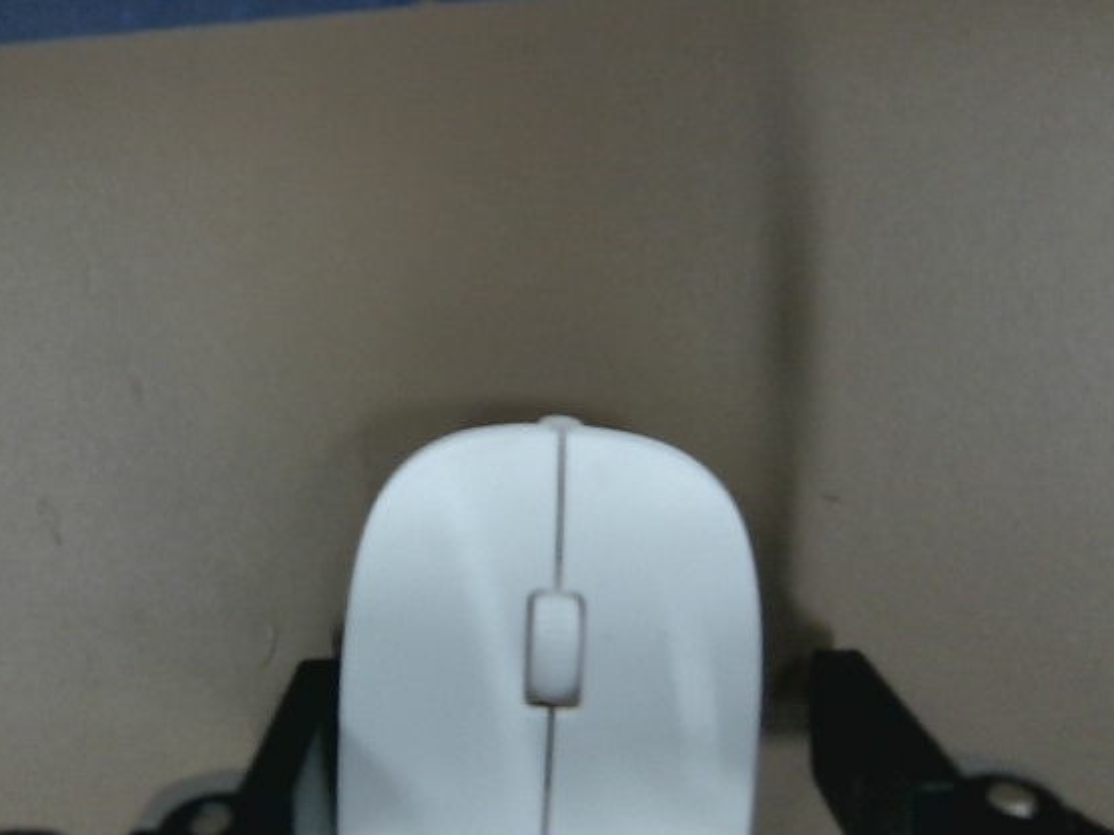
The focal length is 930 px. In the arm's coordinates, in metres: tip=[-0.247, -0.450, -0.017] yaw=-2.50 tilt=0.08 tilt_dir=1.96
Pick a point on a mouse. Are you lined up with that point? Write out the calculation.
Mouse: at (550, 675)
Spot straight below the gripper: (576, 689)
Error right in the image ≈ -0.005 m
Error up in the image ≈ 0.018 m
Image right, in the arm's axes = (cos(yaw), sin(yaw)) = (cos(-2.50), sin(-2.50)) = (-0.801, -0.598)
Image up, in the arm's axes = (-sin(yaw), cos(yaw)) = (0.598, -0.801)
Move = error right · image right + error up · image up = -0.005 · (-0.801, -0.598) + 0.018 · (0.598, -0.801) = (0.015, -0.011) m
New position = tip + move = (-0.247, -0.450) + (0.015, -0.011) = (-0.232, -0.461) m
Distance to move = √(0.015² + (-0.011)²) = 0.019 m
Lined up (within 0.02 m)? 0.019 < 0.02, so yes
